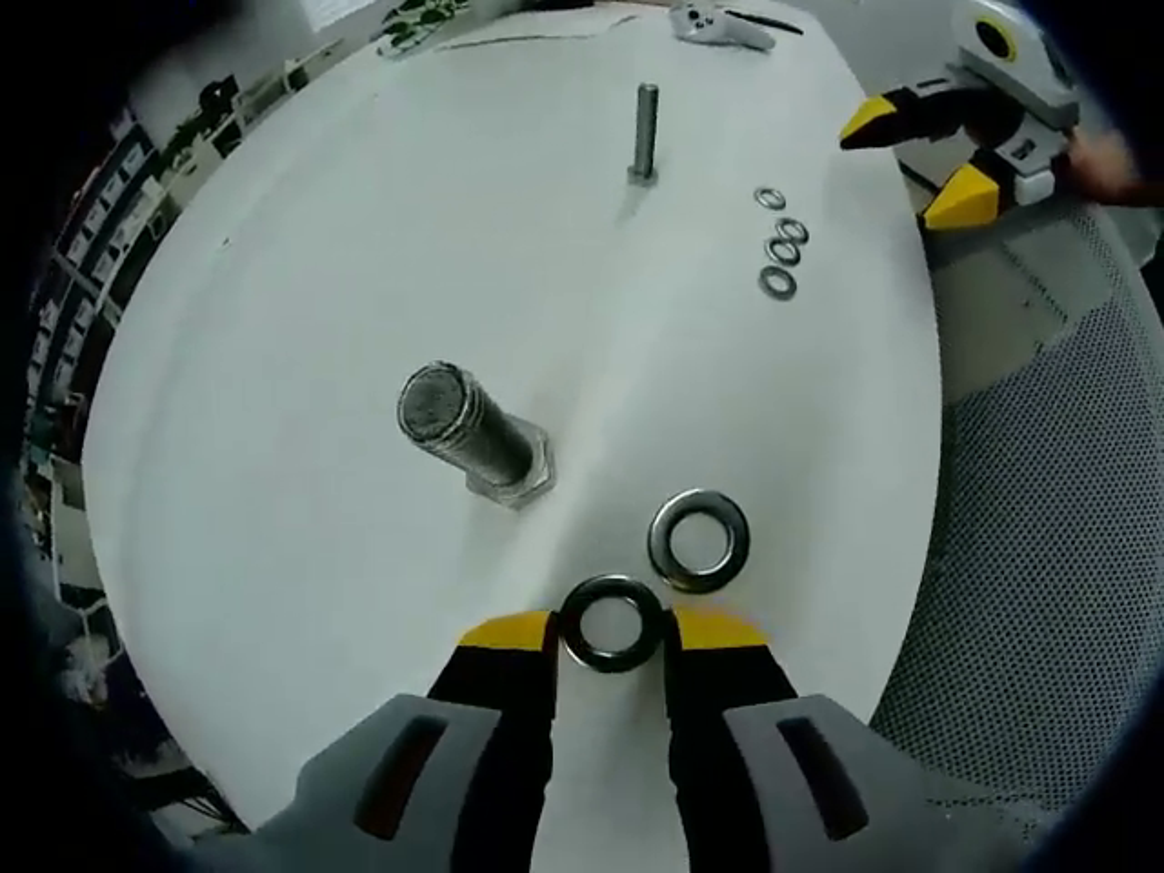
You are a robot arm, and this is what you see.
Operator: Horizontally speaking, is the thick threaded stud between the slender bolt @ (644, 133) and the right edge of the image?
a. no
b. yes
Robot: a.
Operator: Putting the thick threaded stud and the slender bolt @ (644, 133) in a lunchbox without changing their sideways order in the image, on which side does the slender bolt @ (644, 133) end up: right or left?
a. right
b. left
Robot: a.
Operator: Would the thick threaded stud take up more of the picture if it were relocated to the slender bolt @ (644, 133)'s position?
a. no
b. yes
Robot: a.
